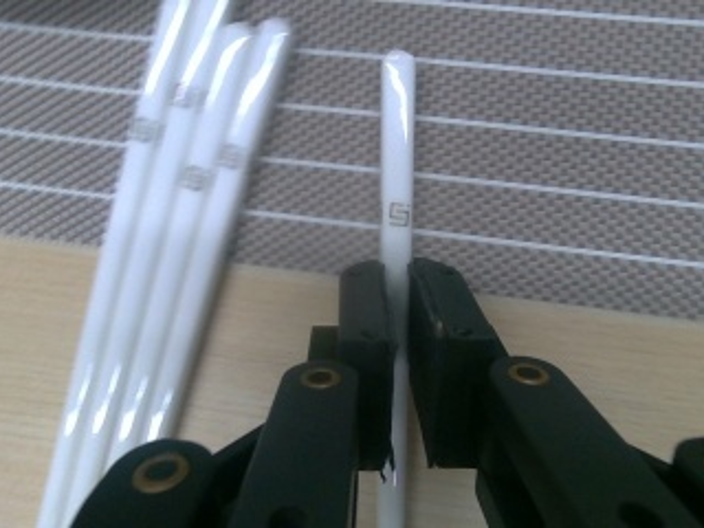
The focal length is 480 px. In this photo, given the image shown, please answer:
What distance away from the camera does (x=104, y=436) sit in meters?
0.117

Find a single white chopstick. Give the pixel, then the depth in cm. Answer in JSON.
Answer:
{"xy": [397, 185], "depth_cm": 10.9}

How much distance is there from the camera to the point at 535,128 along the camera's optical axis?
0.106 meters

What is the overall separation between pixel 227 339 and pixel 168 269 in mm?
22

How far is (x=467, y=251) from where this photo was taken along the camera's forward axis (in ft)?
0.359

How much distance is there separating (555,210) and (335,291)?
53 millimetres

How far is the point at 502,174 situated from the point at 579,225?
2.0 centimetres

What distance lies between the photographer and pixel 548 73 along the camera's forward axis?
105 millimetres

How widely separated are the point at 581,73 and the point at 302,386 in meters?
0.090

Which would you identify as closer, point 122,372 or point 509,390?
point 509,390

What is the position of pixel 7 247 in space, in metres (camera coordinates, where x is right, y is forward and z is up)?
(-0.088, 0.121, 0.004)

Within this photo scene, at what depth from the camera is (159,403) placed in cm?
11.5

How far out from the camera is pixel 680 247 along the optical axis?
0.344 feet

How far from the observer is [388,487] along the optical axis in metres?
0.105

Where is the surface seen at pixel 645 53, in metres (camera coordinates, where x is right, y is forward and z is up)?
(0.063, 0.103, 0.045)

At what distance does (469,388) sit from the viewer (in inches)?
2.88

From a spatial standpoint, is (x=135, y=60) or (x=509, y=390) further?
(x=135, y=60)
